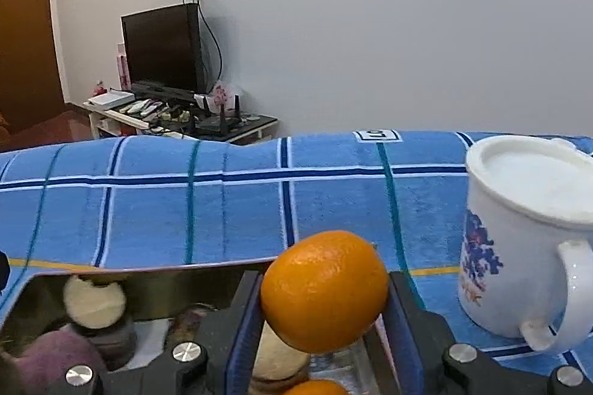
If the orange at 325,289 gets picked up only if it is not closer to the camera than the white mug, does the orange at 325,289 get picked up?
no

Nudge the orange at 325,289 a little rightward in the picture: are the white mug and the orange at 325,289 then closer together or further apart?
closer together

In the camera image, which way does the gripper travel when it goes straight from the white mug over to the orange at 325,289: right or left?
left

